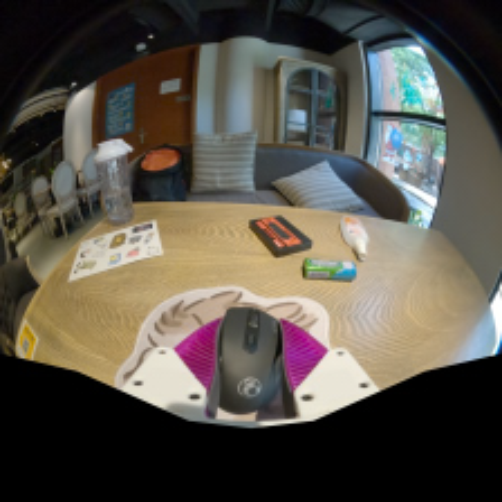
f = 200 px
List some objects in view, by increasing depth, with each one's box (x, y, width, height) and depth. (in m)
- green gum pack: [303, 258, 53, 22]; 0.286 m
- sticker sheet: [69, 220, 95, 62]; 0.310 m
- clear plastic water bottle: [94, 139, 40, 85]; 0.317 m
- black red cassette tape: [249, 215, 63, 43]; 0.372 m
- white glue bottle: [341, 215, 29, 45]; 0.373 m
- black backpack: [132, 143, 54, 59]; 1.059 m
- striped pillow: [271, 161, 92, 52]; 1.085 m
- striped pillow: [190, 132, 68, 61]; 1.164 m
- gray sofa: [179, 143, 231, 79]; 1.233 m
- wooden display cabinet: [276, 58, 71, 92]; 1.681 m

